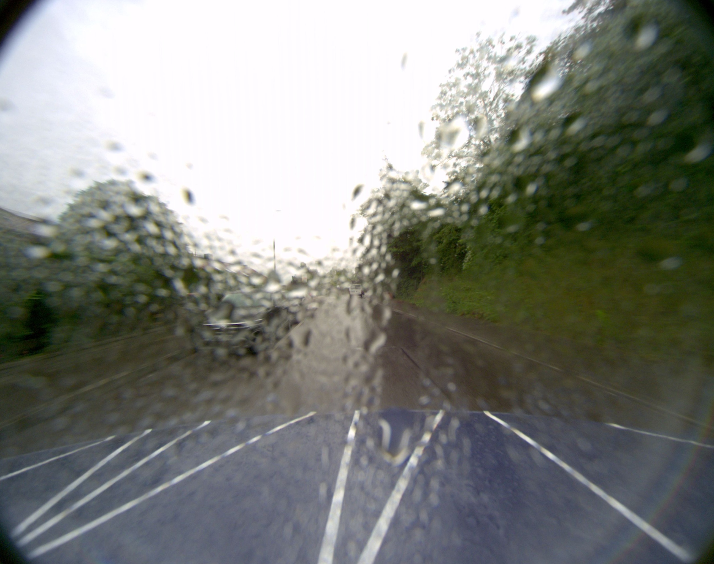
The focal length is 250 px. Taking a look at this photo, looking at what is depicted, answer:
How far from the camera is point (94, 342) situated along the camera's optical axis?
18.8 feet

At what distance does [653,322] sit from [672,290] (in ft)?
1.94

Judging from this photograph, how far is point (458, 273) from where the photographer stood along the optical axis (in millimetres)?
12964

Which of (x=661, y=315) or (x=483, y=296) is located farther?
(x=483, y=296)

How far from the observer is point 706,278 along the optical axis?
3.78 m

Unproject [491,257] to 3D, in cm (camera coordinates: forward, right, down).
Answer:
(962, 511, -105)

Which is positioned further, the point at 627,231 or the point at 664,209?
the point at 627,231

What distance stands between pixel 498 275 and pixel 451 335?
3215 mm

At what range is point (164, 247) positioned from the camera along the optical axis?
7.06 metres

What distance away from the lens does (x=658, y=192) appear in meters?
4.38

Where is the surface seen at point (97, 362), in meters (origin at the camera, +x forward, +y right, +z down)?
(5.37, -5.58, 1.67)

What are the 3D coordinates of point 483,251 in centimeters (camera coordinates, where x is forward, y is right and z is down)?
(1005, 500, -135)

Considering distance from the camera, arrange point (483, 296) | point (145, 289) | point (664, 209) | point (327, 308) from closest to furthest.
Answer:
point (664, 209) < point (145, 289) < point (483, 296) < point (327, 308)

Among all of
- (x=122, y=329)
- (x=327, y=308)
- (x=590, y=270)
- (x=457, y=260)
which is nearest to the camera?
(x=590, y=270)

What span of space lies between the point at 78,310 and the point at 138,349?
77.5 inches

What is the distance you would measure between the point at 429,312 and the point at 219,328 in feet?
33.4

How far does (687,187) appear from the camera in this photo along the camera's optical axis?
399 centimetres

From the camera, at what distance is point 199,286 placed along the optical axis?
9973 millimetres

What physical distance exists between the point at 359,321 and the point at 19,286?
381 inches

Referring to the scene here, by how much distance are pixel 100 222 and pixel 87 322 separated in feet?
8.64

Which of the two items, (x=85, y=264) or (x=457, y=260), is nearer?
(x=85, y=264)

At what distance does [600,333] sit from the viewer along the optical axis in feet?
16.2

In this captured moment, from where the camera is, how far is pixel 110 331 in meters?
5.90
